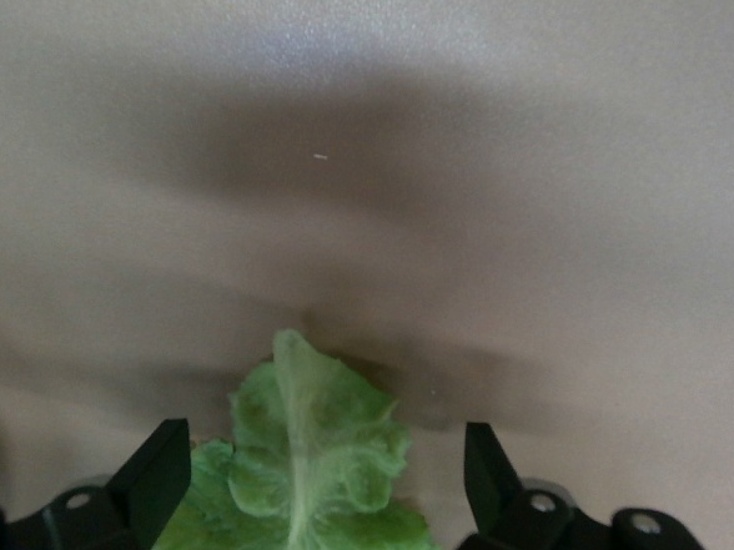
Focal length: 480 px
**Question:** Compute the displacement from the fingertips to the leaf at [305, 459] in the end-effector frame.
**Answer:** left 0.8 cm, down 0.4 cm and back 0.9 cm

